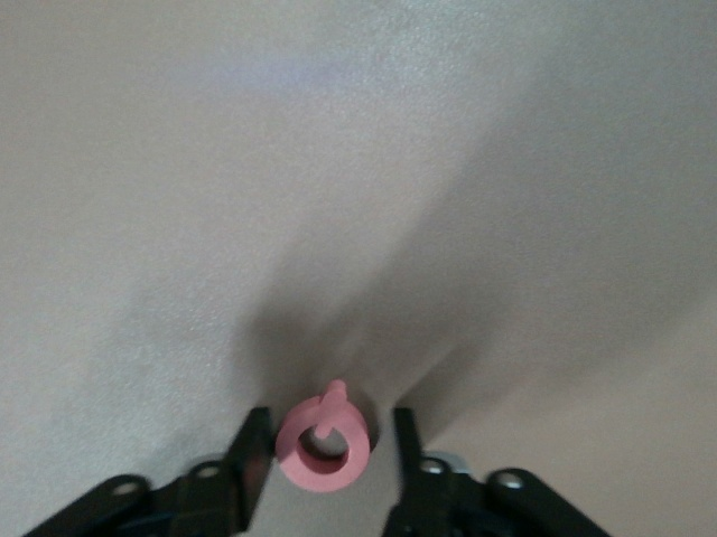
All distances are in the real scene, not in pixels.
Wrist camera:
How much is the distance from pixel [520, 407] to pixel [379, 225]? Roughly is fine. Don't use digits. eight centimetres
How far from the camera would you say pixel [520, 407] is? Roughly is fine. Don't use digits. sixteen centimetres
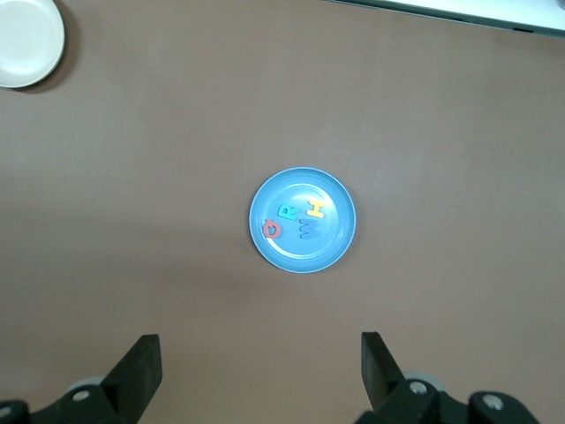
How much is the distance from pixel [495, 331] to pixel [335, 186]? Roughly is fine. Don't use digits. forty-three centimetres
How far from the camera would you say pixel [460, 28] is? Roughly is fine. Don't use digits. sixty-four centimetres
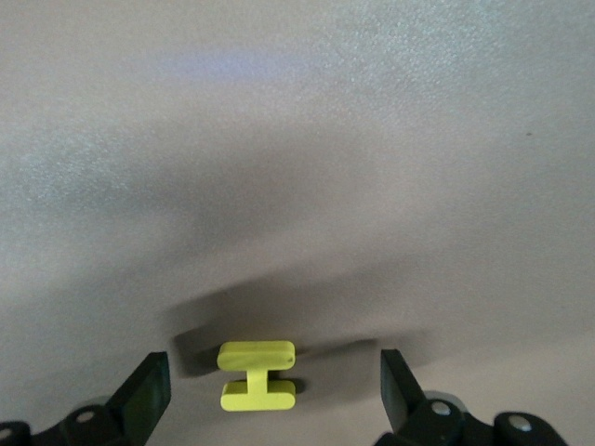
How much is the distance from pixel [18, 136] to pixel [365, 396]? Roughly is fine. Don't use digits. seventeen centimetres
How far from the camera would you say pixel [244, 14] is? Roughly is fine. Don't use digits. twelve centimetres
